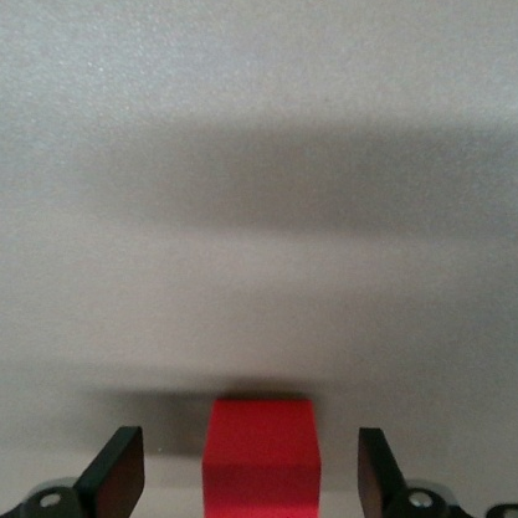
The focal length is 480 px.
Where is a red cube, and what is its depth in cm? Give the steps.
Position in the image: (261, 480)
Endpoints: (201, 477), (319, 477)
Apparent span = 319 − 201 = 118 px
Real span ≈ 3.3 cm
Distance from the camera = focal length × real span ÷ apparent span = 480 × 3.3 ÷ 118 = 13.4 cm
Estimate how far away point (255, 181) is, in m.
0.138
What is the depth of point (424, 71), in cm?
12.9
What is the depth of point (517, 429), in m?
0.163
